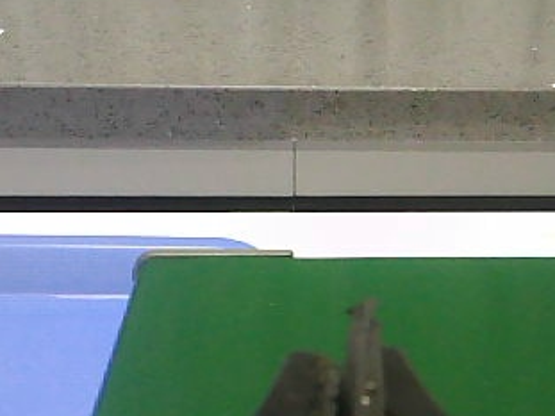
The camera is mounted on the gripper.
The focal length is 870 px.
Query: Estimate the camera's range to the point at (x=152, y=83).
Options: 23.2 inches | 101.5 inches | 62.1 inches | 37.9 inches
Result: 23.2 inches
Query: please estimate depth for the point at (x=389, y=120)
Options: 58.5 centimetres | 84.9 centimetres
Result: 58.5 centimetres
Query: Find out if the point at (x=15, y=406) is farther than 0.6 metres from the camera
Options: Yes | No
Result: No
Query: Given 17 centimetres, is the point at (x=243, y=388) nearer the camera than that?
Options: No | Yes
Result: No
